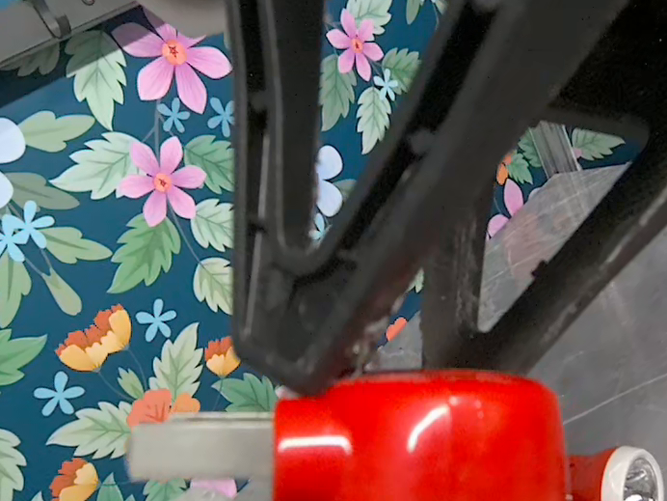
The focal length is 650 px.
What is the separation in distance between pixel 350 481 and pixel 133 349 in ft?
1.809

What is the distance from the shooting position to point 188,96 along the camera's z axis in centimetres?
62.5

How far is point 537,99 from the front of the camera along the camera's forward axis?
0.245 ft

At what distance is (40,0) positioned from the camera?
1.733ft

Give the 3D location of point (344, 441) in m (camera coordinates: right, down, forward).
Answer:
(0.002, 0.020, 0.073)

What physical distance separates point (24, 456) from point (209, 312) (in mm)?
178

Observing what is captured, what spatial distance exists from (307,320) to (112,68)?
56.1 centimetres

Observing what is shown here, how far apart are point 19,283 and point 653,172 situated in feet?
1.751

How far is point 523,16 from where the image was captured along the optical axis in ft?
0.213

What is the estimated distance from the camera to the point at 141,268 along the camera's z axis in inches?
23.59

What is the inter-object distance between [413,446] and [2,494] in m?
0.561

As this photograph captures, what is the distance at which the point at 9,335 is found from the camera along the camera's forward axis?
54.9cm

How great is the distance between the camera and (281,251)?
8.6 cm

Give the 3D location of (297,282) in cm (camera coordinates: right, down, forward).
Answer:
(-0.4, 0.4, 8.4)

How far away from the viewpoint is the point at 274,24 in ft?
0.296

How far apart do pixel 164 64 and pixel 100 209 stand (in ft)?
0.439

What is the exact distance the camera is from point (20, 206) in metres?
0.556

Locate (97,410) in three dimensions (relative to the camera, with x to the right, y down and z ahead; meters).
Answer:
(-0.191, 0.127, 0.578)
